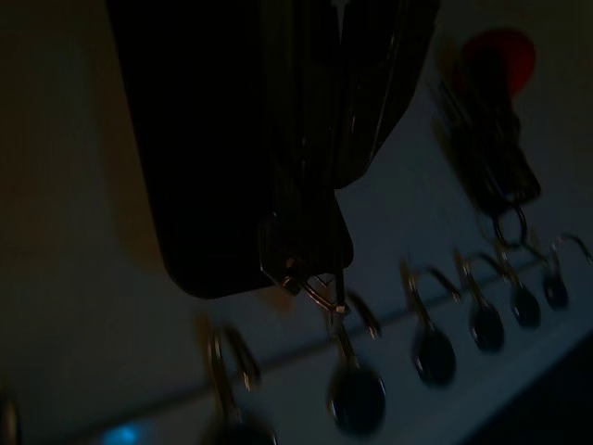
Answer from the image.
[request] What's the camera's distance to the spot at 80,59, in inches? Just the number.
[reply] 3.9
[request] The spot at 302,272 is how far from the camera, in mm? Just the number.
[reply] 98
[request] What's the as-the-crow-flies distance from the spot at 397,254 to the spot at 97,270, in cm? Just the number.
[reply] 10.8
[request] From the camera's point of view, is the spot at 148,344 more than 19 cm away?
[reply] No.
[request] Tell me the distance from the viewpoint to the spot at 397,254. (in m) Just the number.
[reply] 0.149
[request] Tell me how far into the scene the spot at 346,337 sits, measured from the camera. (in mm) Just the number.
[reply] 123
